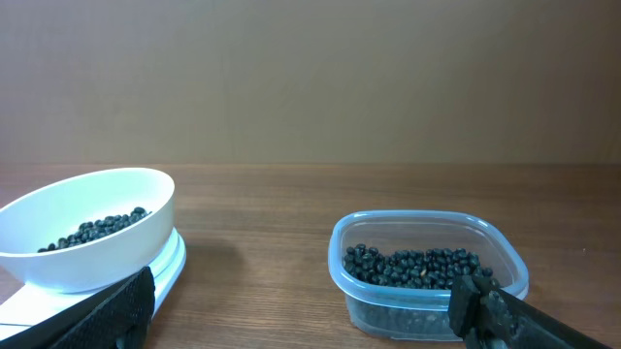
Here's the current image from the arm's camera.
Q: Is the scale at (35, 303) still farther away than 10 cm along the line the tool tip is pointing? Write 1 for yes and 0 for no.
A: 1
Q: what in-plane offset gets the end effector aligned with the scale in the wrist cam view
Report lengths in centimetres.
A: 26.4 cm left / 16.9 cm down
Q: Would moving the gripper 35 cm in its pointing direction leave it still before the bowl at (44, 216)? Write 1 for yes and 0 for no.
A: 0
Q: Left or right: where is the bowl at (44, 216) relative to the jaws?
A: left
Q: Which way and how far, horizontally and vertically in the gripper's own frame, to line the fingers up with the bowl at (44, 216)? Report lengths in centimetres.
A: 29.4 cm left / 11.6 cm down
